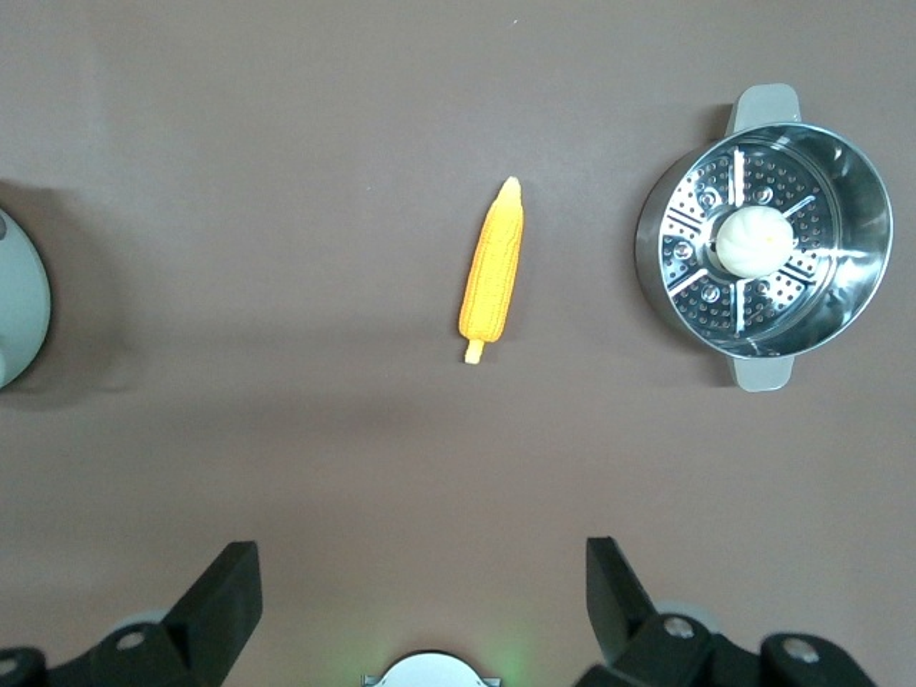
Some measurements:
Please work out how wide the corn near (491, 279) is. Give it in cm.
4.7 cm
